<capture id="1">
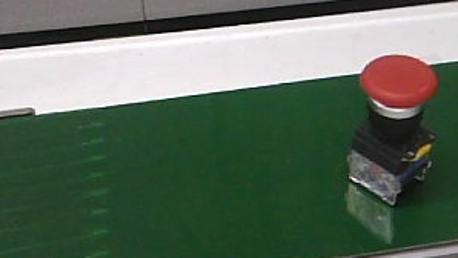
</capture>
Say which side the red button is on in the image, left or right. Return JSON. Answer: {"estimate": "right"}
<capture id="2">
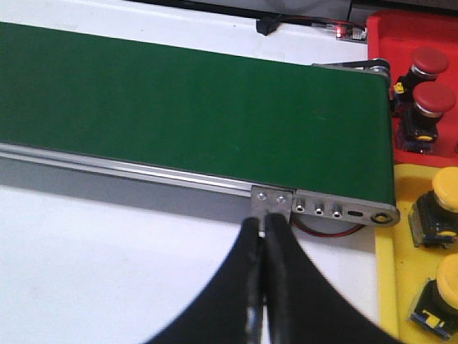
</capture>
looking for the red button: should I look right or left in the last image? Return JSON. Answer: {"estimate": "right"}
